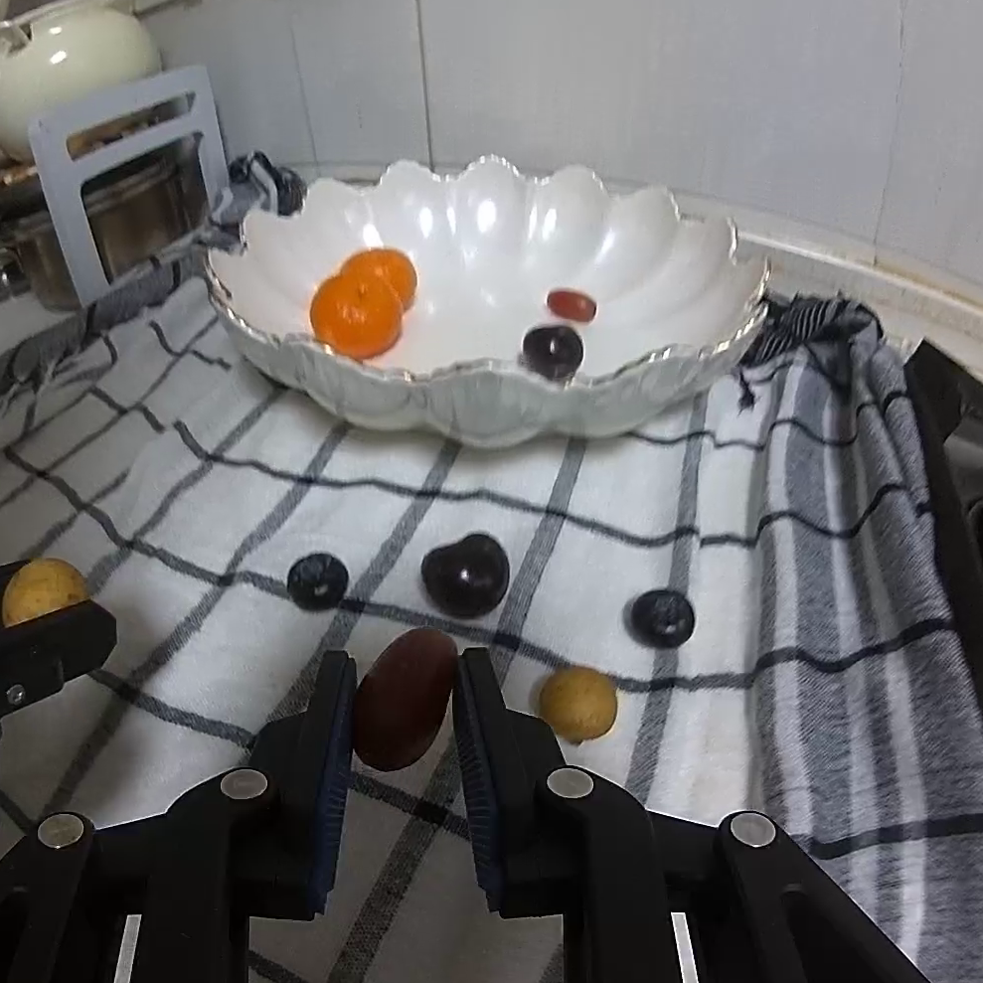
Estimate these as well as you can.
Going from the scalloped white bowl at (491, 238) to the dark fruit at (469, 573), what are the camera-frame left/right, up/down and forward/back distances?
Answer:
Left 3.8 centimeters, down 20.0 centimeters and back 18.9 centimeters.
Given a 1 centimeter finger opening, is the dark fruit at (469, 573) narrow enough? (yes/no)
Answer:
No.
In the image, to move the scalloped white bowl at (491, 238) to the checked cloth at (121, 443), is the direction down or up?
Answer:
Down.
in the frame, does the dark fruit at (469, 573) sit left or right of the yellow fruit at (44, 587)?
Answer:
Right.
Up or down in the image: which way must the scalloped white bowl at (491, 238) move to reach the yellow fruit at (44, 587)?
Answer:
Down.
